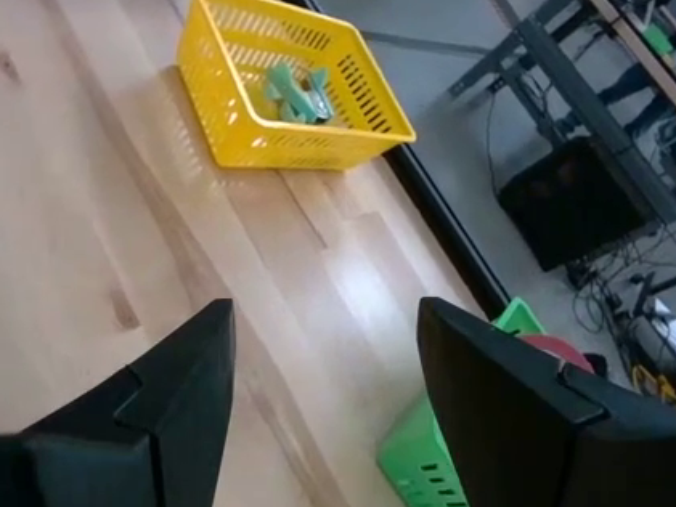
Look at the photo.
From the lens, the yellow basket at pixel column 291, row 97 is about 37 cm away.
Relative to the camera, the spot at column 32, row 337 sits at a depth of 20 cm.
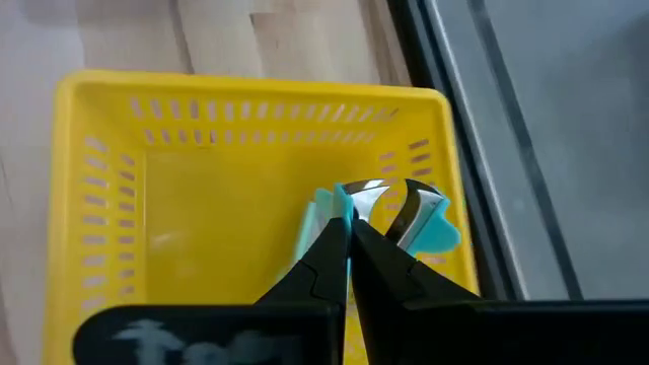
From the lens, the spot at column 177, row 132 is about 15 cm away.
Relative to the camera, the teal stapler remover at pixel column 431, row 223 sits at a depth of 12 cm.
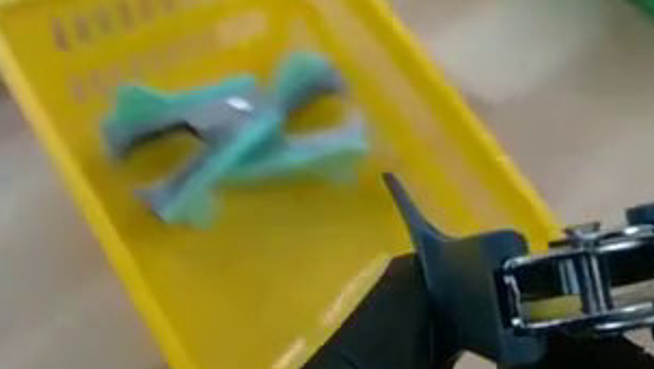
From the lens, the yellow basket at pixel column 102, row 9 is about 24 cm away.
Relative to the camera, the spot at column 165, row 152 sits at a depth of 27 cm.
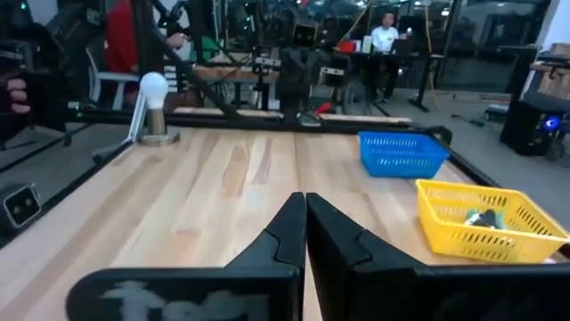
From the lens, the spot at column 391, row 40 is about 358 cm away.
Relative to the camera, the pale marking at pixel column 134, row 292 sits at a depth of 3 cm.
